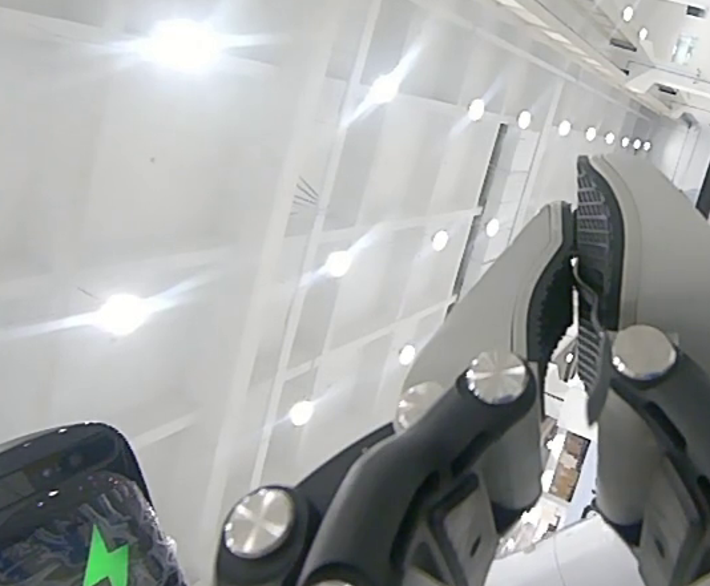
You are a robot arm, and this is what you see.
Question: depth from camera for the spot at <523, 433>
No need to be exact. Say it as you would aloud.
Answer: nine centimetres

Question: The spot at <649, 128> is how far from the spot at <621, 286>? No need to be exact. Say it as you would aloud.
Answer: seven hundred one centimetres

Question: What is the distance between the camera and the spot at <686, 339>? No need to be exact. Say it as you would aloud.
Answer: nine centimetres

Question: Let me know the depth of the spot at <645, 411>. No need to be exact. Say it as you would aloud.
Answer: eight centimetres

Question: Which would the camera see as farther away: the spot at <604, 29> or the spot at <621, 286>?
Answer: the spot at <604, 29>

